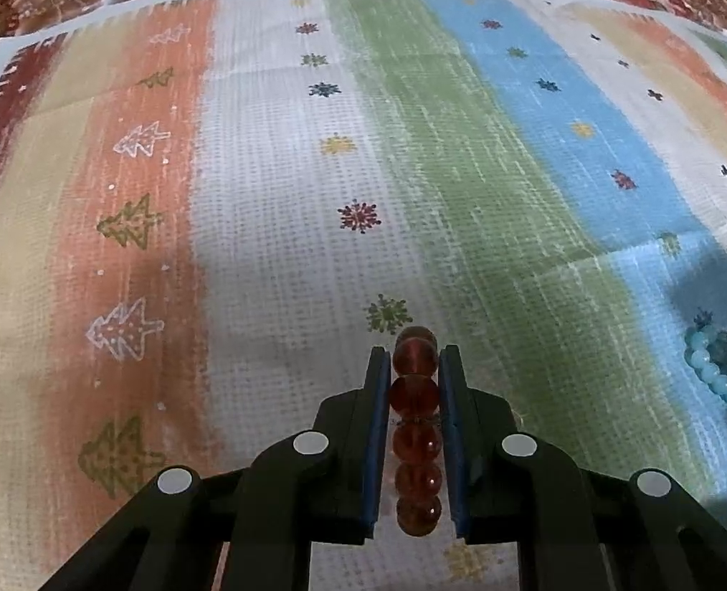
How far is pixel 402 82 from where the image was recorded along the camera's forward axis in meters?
0.31

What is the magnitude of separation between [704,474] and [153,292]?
300 millimetres

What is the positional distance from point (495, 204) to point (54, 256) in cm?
26.7

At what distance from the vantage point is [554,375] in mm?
194

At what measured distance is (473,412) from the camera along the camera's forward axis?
0.09m

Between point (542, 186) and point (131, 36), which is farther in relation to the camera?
point (131, 36)

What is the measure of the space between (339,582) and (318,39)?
1.268 feet

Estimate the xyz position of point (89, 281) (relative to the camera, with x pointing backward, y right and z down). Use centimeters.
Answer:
(-20.9, -15.2, -0.4)

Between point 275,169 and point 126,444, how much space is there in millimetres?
174

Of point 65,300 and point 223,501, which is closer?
point 223,501

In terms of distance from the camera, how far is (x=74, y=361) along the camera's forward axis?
0.18 m

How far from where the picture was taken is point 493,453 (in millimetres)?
73

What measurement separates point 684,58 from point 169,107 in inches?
24.58

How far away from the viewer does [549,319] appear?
210mm

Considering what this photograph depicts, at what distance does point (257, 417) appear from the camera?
0.18m

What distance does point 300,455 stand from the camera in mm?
74

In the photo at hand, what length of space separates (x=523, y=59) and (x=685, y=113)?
0.616 feet

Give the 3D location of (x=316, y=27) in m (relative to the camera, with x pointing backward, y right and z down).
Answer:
(-0.351, -0.049, -0.244)

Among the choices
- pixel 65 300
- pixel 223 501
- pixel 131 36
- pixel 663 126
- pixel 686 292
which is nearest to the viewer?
pixel 223 501

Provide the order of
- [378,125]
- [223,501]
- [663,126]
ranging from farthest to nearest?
[663,126]
[378,125]
[223,501]

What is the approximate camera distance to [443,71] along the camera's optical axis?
0.32 m

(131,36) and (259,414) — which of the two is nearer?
(259,414)

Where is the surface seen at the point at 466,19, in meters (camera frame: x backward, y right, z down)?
(-0.380, 0.101, -0.283)
